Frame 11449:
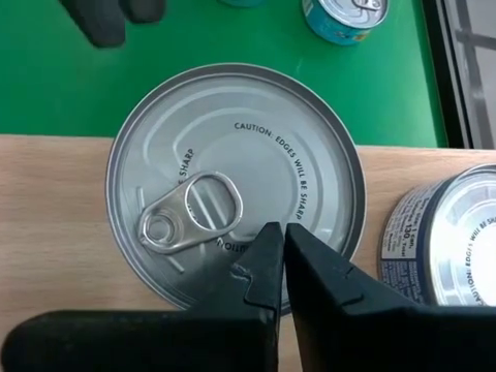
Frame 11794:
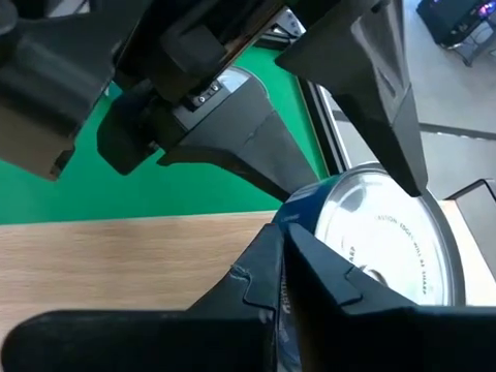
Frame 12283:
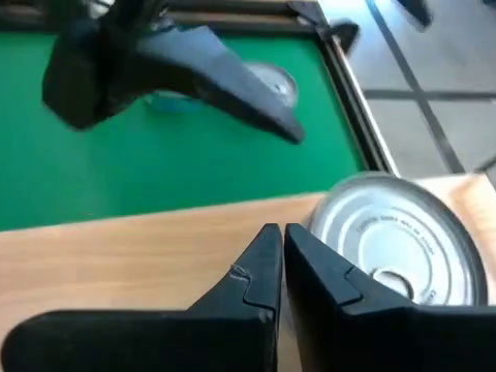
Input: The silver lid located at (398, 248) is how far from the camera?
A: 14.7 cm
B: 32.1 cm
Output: A: 14.7 cm
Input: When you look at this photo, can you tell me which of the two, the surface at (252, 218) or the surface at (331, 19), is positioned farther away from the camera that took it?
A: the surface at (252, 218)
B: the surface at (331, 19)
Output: B: the surface at (331, 19)
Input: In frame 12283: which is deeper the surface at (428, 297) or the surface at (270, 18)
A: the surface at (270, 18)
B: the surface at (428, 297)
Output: A: the surface at (270, 18)
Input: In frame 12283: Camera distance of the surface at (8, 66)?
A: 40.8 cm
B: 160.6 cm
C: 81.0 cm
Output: A: 40.8 cm
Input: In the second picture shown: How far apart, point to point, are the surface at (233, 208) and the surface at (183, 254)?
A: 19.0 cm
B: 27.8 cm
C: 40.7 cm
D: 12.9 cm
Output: A: 19.0 cm
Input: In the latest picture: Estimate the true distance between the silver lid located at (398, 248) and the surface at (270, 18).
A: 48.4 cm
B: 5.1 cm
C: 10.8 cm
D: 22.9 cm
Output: A: 48.4 cm
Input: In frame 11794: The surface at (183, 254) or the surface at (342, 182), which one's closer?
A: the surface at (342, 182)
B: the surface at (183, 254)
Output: A: the surface at (342, 182)
